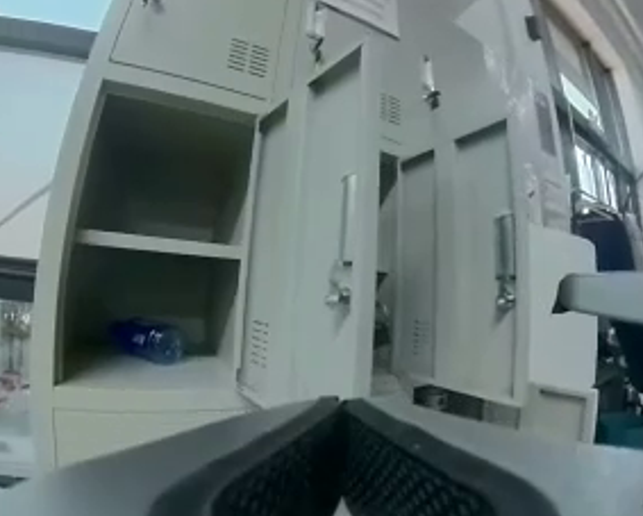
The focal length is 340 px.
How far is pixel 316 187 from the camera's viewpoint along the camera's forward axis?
1.273ft

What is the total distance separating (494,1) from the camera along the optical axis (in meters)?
1.862

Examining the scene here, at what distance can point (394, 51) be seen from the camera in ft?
2.226

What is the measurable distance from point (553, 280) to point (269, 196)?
80.3cm

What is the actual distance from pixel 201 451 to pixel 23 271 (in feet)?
3.934

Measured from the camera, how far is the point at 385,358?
64.7 centimetres

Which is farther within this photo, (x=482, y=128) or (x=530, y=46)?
(x=530, y=46)

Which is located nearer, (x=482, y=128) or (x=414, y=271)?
(x=482, y=128)

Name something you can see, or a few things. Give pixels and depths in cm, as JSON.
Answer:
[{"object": "blue bottle", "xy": [144, 339], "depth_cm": 58.1}]

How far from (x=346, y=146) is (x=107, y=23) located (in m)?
0.432

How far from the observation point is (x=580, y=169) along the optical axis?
2.884 meters

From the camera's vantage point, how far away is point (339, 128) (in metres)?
0.361

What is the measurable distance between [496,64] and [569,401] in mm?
1070

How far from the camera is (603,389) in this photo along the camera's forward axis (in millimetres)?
1351

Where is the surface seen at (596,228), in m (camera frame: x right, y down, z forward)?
(1.841, -0.175, 1.904)

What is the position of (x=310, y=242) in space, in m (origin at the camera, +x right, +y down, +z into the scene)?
(-0.013, -0.018, 0.384)

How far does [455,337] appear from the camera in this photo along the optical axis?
51.1cm

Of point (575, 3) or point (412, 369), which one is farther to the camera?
point (575, 3)
